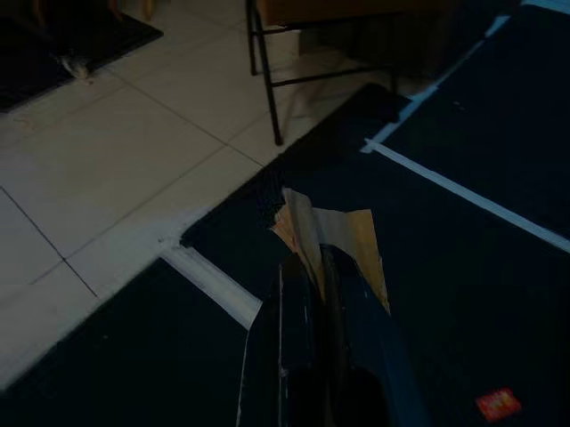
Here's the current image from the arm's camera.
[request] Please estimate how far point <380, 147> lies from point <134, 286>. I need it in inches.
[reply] 30.6
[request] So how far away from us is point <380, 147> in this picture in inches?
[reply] 43.2
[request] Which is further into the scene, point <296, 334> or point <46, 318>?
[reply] point <46, 318>
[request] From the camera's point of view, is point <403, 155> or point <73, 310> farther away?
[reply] point <403, 155>
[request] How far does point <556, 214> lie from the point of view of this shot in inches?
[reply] 36.4
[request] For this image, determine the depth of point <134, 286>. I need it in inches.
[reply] 33.4
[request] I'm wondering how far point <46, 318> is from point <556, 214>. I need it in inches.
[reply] 49.5
